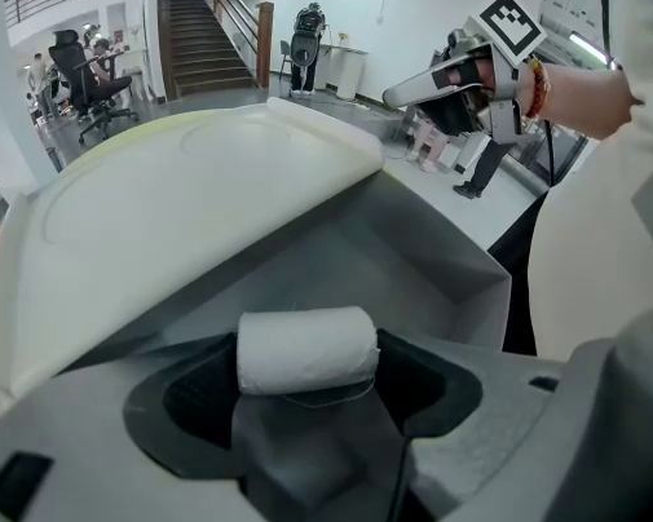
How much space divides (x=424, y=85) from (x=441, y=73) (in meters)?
0.023

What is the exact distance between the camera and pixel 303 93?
214.2cm

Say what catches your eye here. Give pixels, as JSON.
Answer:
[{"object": "small white roll", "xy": [308, 348]}, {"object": "open grey box", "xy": [435, 265]}]

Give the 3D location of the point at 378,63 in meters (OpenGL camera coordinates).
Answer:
(0.811, 2.760, -1.933)

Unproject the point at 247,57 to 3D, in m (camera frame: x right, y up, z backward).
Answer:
(-1.266, 3.370, -2.059)

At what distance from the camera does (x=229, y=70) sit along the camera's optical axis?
6.318 ft

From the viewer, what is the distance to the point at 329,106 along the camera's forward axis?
76.46 inches

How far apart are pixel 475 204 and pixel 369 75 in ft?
7.714

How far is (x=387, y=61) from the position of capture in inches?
72.76

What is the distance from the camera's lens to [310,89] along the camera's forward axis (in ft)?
7.213

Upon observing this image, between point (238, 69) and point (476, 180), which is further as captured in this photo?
point (238, 69)

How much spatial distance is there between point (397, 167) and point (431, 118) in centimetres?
200.4

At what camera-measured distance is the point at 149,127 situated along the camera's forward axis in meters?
0.246

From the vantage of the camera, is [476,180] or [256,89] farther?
[256,89]

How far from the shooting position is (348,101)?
2.236 m

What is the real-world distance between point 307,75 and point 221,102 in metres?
1.313

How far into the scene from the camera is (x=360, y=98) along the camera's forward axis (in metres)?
2.414
